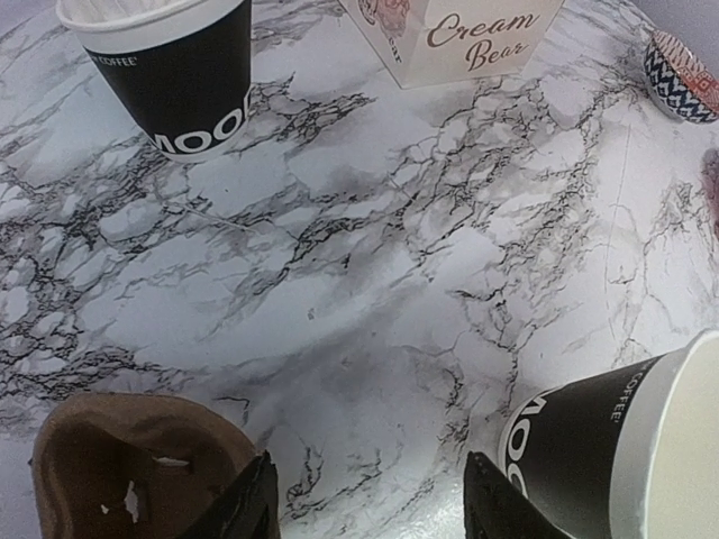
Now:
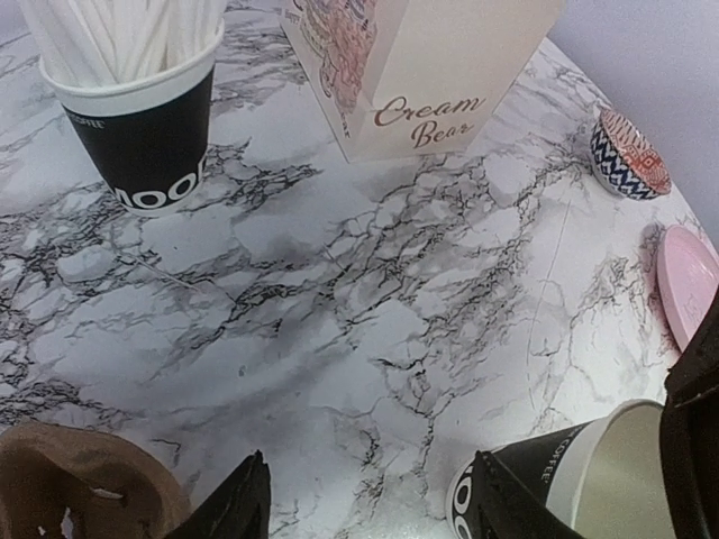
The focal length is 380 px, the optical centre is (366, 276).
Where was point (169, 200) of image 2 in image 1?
[214, 140]
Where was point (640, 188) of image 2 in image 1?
[701, 109]
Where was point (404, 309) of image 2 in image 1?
[479, 236]
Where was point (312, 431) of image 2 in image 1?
[392, 373]
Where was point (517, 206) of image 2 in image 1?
[579, 128]
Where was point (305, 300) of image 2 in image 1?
[373, 232]
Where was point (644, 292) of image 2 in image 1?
[710, 219]
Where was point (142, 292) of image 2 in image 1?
[194, 241]
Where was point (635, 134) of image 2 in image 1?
[688, 55]
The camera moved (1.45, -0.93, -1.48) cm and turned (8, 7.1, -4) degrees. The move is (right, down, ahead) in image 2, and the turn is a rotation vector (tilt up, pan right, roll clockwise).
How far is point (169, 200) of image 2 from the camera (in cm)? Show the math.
In image 1: (214, 140)
Lens distortion: too large to triangulate
Estimated depth: about 19.4 cm
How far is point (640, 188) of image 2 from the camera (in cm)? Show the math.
In image 1: (701, 109)
Lens distortion: too large to triangulate
Estimated depth: about 30.7 cm
